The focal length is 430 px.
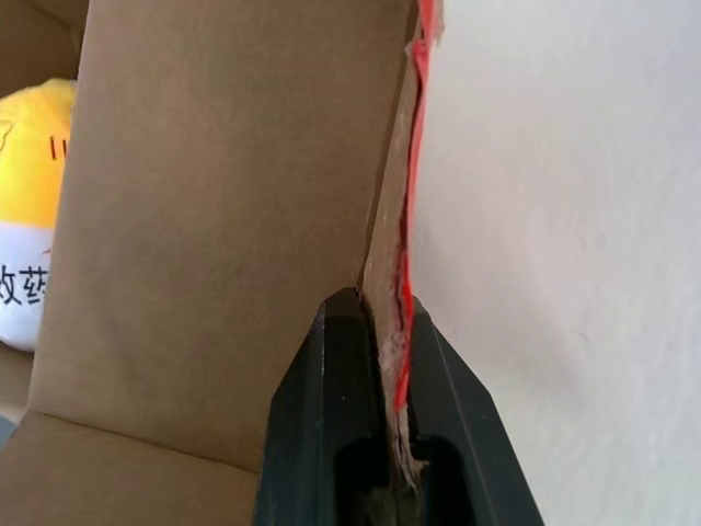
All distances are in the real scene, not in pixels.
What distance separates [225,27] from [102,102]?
3.5cm

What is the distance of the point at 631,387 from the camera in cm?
11.4

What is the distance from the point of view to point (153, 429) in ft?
0.365

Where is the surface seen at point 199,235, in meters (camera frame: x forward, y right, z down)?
(0.105, -0.035, -0.006)

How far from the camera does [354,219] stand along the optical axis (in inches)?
4.07

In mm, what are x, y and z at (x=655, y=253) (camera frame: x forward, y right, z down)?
(117, 85, -2)

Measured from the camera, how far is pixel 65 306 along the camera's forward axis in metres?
0.113

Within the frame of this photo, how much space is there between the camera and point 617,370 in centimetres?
11.6

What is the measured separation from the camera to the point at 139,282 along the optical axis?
0.358 ft

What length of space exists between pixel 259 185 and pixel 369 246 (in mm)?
30

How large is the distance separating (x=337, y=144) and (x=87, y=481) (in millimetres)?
103

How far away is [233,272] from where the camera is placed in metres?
0.106

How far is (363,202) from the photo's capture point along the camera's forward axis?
10.3cm

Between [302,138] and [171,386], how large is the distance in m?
0.070
